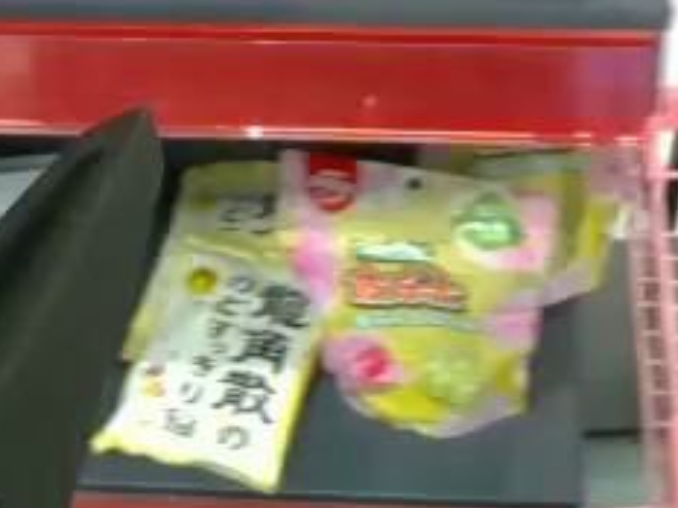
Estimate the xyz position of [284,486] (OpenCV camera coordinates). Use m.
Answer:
(-0.034, 0.155, 0.668)

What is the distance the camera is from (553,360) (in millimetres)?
691

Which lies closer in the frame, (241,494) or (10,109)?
(10,109)

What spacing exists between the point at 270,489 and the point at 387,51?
413 mm

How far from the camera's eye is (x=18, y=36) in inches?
13.36

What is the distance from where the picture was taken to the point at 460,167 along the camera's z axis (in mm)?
587

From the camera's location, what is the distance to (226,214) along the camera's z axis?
0.785 m

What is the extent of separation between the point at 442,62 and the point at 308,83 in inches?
1.85

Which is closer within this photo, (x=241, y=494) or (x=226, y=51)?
(x=226, y=51)

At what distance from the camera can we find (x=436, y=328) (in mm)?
607

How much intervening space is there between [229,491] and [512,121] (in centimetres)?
41.8

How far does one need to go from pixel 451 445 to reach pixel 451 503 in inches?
1.54

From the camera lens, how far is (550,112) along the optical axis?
1.063 ft

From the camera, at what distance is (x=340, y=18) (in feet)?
1.057

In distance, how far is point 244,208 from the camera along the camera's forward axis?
0.788 m

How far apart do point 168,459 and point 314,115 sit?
401mm

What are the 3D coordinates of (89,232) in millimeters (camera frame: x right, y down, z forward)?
(-25, -2, 103)

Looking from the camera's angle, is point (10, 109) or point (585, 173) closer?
point (10, 109)

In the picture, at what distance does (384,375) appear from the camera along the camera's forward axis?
0.643 meters

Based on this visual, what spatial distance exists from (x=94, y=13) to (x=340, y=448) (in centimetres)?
41.3

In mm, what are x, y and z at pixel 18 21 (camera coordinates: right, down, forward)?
(-110, -81, 344)
